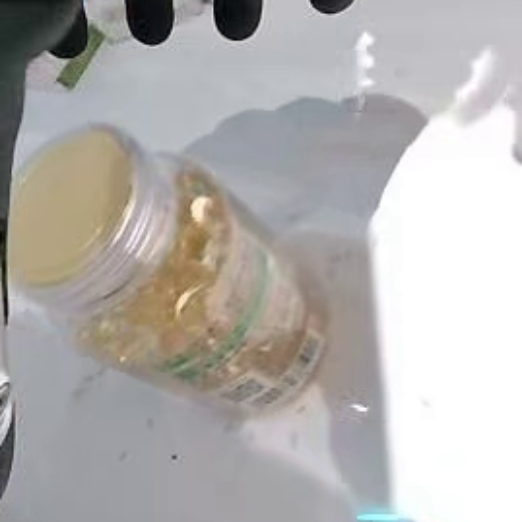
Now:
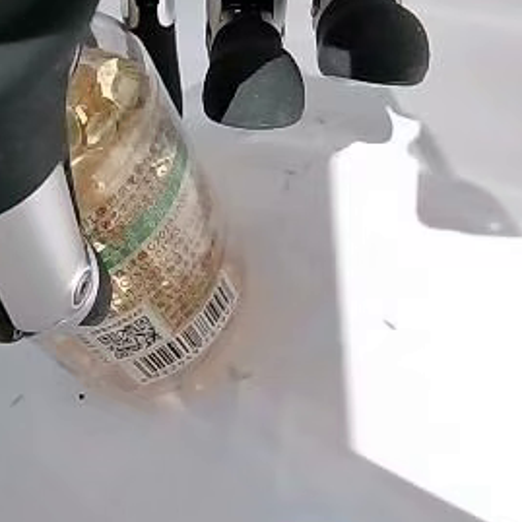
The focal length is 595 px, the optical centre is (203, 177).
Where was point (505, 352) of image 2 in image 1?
[518, 429]
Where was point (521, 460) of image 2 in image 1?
out of view
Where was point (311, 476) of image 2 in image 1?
out of view
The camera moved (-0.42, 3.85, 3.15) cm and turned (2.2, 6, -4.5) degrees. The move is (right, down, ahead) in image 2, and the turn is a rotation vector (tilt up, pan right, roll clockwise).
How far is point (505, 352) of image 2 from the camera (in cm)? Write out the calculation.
Match in image 1: (518, 429)
Lens distortion: small
Corrected for the turn = (518, 429) rotated by (-2.2, -6, 4.5) degrees = (426, 465)
Disparity in y = 465 - 352 = 113 px
Pixels from centre = 465 - 177 = 288 px
Depth = (focal length × move down - pixels from centre × move ahead) / disparity = (595 × 3.85 - 288 × 3.15) / 113 = (2290.75 - 907.2) / 113 = 1383.55 / 113 = 12.2 cm
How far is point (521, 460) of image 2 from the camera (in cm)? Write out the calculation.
Match in image 1: out of view, so can't triangulate
Depth ≈ 11.2 cm
